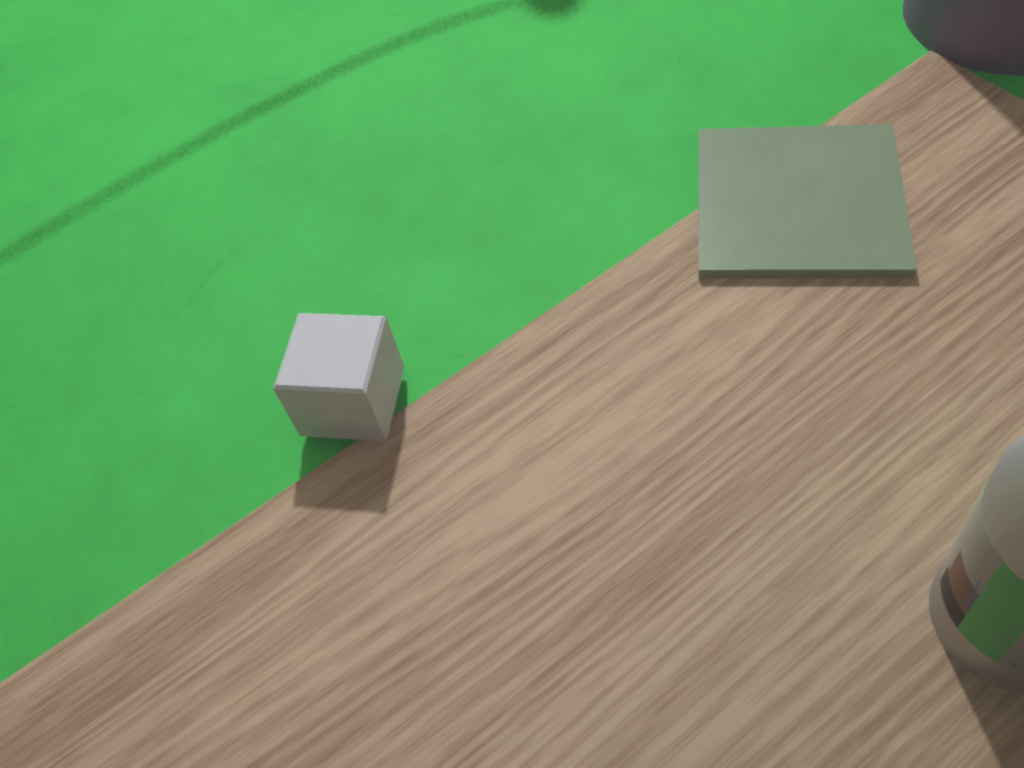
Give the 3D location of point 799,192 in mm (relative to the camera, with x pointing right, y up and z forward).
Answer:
(110, 73, 376)

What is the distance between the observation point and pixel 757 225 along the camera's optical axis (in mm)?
369

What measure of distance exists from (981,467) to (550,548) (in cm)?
13.7

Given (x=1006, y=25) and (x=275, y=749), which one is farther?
(x=1006, y=25)

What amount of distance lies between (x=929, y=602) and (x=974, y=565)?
44mm

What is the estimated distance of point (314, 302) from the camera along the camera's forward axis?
1.262 feet

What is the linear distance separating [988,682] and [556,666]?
11.9cm

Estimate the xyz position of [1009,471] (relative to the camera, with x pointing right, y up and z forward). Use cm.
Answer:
(11.5, -2.0, 22.7)

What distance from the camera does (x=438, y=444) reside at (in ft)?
1.105

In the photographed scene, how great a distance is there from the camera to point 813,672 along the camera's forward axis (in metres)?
0.278

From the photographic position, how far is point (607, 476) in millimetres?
322

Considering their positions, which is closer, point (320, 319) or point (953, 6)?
point (320, 319)

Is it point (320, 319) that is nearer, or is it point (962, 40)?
point (320, 319)

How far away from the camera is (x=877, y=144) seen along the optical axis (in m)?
0.385

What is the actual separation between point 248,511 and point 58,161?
22.3cm

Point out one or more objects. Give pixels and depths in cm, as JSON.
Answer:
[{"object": "block", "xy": [340, 376], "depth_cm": 31.9}]

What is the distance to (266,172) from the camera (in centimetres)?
43.1

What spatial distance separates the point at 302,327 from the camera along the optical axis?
0.333 meters
